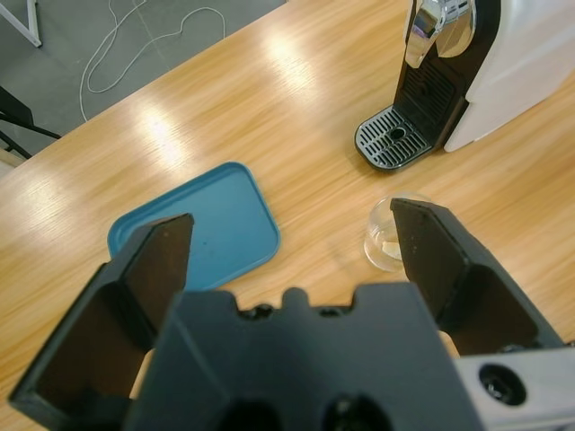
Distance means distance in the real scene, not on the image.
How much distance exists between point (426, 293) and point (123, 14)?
8.655ft

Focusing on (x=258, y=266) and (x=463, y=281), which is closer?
(x=463, y=281)

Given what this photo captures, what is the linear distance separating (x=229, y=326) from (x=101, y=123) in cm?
59.6

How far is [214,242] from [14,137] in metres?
2.201

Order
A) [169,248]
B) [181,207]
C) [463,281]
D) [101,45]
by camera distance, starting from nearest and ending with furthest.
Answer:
[463,281]
[169,248]
[181,207]
[101,45]

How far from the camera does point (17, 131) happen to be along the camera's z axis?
167.3cm

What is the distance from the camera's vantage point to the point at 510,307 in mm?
65

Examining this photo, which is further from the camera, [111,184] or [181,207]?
[111,184]

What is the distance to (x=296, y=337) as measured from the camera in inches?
1.94

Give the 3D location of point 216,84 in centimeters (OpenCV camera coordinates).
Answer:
(-13.4, -26.1, 46.9)

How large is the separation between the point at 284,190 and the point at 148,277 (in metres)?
0.315

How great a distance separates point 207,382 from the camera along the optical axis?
4.4 cm

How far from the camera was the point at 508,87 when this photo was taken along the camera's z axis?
0.268 meters

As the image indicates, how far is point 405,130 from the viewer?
1.165 feet

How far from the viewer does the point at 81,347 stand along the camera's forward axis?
0.062 m

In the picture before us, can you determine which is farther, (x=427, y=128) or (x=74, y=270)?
(x=74, y=270)

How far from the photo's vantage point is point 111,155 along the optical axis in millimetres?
462

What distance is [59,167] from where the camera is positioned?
0.477m

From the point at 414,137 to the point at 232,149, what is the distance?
267 millimetres

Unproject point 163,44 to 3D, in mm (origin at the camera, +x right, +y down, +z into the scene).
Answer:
(-818, -1184, 1659)

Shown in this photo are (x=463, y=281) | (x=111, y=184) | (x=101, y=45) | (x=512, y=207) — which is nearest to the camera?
(x=463, y=281)

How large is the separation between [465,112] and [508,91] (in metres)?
0.048

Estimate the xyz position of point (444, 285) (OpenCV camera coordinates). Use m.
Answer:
(0.047, 0.017, 0.084)
